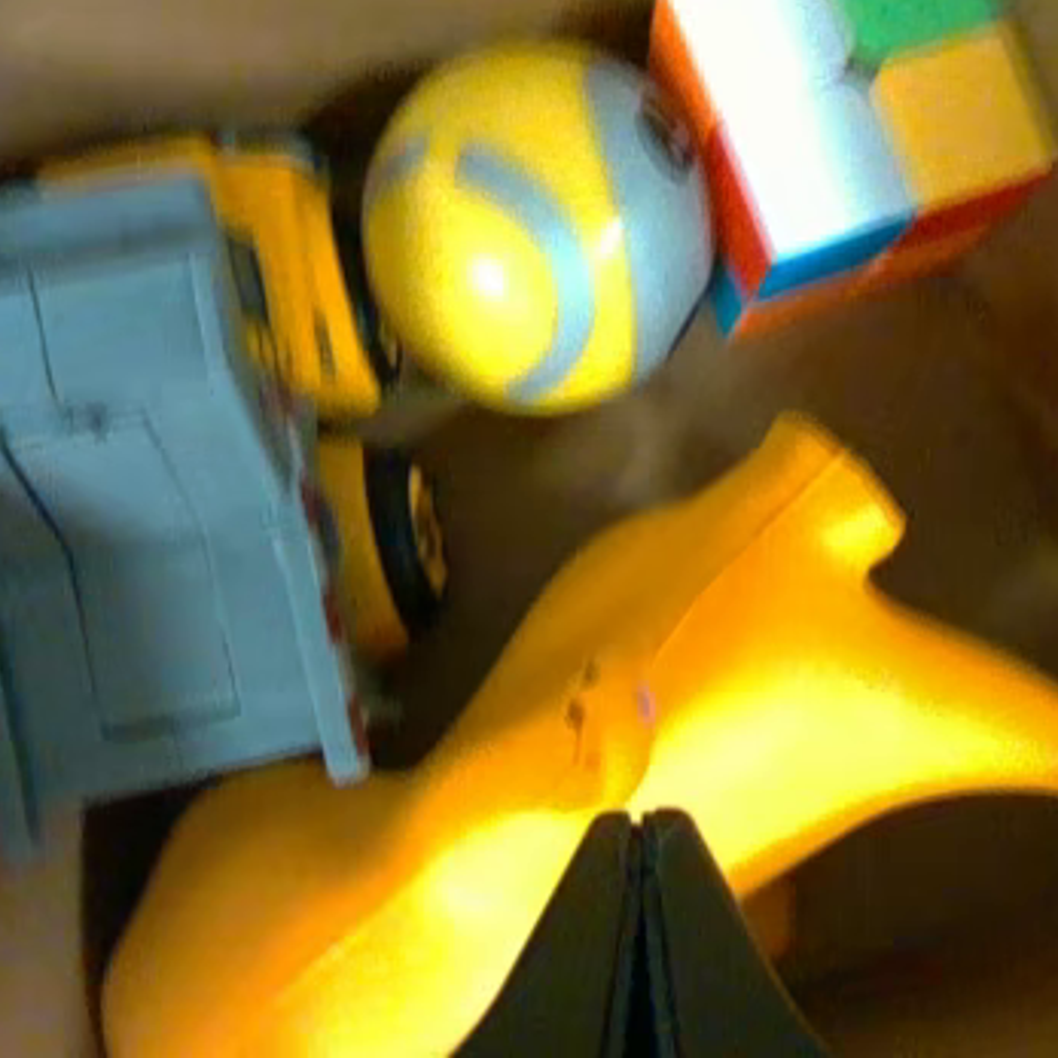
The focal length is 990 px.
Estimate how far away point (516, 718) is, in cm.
13.2
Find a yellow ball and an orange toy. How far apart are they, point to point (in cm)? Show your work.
Yellow ball: pixel (538, 218), depth ≈ 14.3 cm
Orange toy: pixel (721, 687), depth ≈ 12.9 cm
Gap in the image plane ≈ 7.0 cm
Depth gap = 14.3 - 12.9 = 1.4 cm
Straight-line distance = sqrt(gap in the image plane^2 + depth gap^2) = sqrt(7.0^2 + 1.4^2) = 7.1 cm
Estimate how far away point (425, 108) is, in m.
0.15
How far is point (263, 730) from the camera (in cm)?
12.9
